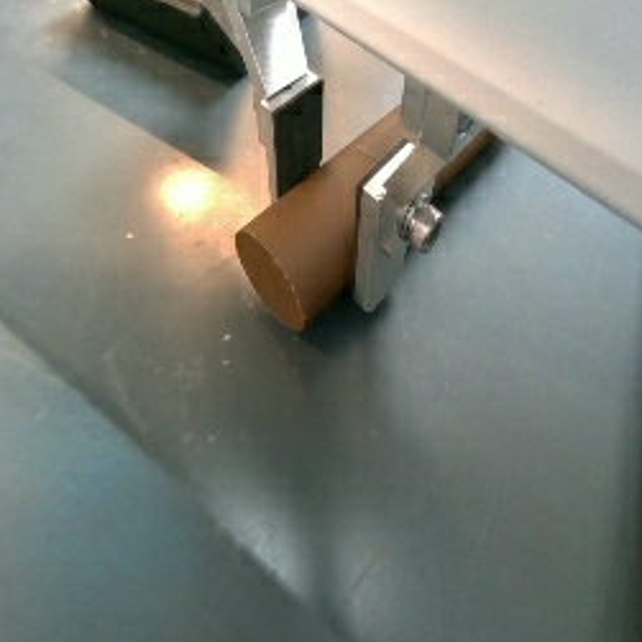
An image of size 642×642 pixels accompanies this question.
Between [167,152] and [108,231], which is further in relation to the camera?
[167,152]

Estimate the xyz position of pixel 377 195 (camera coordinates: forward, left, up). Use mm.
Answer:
(113, -16, 27)

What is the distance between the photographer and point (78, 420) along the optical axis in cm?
11.0

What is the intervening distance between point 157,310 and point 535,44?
12.8 cm

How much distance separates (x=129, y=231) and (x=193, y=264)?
0.103ft

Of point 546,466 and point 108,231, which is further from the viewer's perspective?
point 108,231

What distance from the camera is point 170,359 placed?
0.136 metres

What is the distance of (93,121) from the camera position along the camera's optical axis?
19.3 centimetres

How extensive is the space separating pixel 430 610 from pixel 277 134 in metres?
0.118

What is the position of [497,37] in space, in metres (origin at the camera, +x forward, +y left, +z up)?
(0.064, -0.028, 0.034)

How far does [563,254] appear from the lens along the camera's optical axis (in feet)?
0.540

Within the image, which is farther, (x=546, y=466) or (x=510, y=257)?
(x=510, y=257)

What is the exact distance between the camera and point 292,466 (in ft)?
0.398

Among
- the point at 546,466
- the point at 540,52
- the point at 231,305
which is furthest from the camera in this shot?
the point at 231,305

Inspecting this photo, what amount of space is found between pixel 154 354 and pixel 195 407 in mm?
23

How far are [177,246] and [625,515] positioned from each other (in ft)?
0.545

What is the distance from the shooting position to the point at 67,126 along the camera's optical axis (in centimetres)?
19.1

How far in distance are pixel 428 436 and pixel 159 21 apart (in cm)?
20.5

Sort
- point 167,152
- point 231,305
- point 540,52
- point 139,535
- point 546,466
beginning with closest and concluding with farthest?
1. point 540,52
2. point 139,535
3. point 546,466
4. point 231,305
5. point 167,152

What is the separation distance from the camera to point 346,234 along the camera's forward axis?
13.5cm

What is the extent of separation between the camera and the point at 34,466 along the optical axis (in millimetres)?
99

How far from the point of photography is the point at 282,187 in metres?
0.148

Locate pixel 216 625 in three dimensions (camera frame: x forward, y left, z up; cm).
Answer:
(8.6, 2.3, -5.0)
